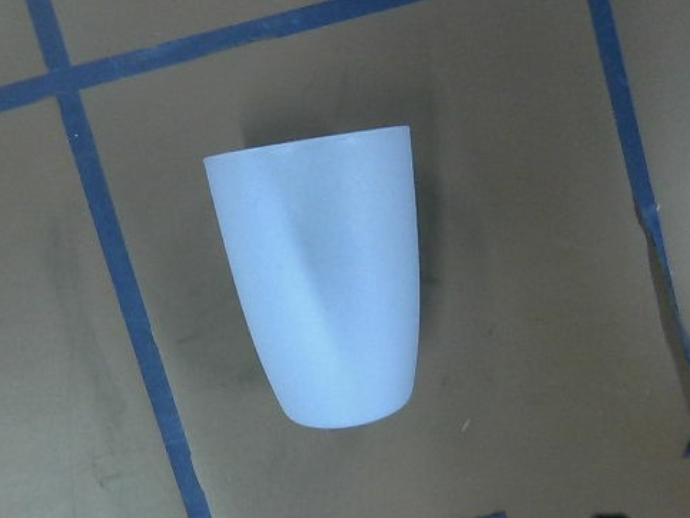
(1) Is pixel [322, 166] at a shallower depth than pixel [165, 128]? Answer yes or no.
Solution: yes
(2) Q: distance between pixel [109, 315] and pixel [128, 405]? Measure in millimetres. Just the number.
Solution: 41
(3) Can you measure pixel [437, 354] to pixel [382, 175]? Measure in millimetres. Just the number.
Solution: 110
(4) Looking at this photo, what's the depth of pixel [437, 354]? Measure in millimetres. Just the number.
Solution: 304
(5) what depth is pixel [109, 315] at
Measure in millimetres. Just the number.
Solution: 286
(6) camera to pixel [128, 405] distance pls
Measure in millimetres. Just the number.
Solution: 289
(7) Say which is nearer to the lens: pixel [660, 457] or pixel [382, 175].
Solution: pixel [382, 175]
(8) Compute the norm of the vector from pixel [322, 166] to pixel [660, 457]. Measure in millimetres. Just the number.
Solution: 228
